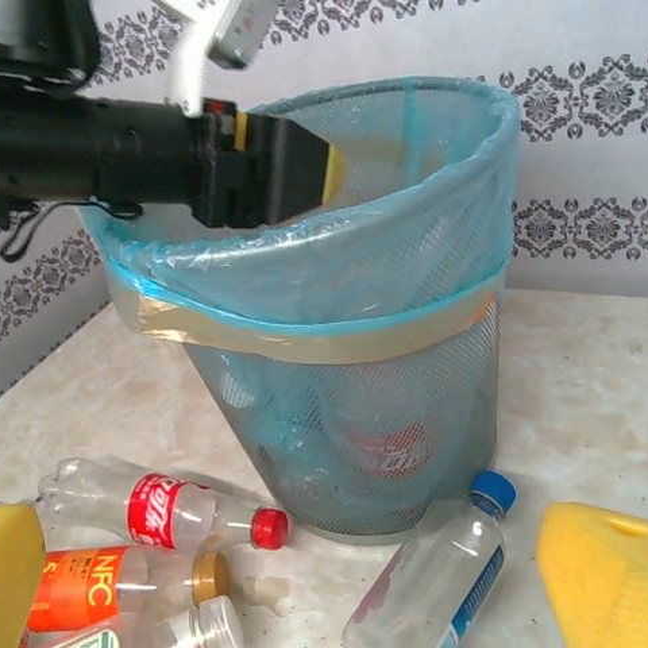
> how much do we translate the arm in the plane at right angles to the fingers to target the blue-capped bottle
Measure in centimetres.
Right 9 centimeters, down 23 centimeters
> How close are the fingertips to the red label located at 153,498, distance-wise in centimetres?
37 centimeters
> Looking down from my wrist, is the orange label located at 77,597 off to my left? True or false?
True
> Relative to the claw's center line in the wrist camera, how far up or down is the orange label located at 77,597 in centimetres?
Down 27 centimeters
